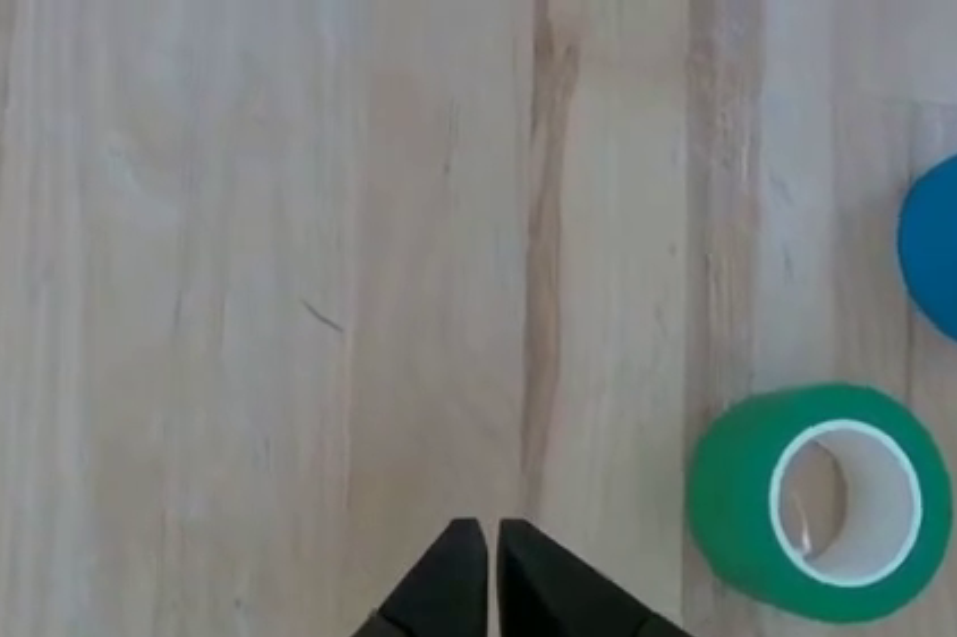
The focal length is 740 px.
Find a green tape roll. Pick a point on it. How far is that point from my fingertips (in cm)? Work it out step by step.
Where the fingertips would meet: at (486, 544), depth ~ 11.0 cm
Green tape roll: at (844, 588), depth ~ 18.4 cm
Ahead = object depth - fingertip depth = 18.4 - 11.0 = 7.4 cm
Right of the fingertips ~ 9.7 cm
Down from the fingertips ~ 2.5 cm
Distance = sqrt(ahead**2 + right**2 + down**2) = sqrt(7.4**2 + 9.7**2 + 2.5**2) = 12.5 cm
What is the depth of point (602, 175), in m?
0.209
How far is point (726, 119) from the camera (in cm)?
21.6
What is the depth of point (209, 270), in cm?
19.3
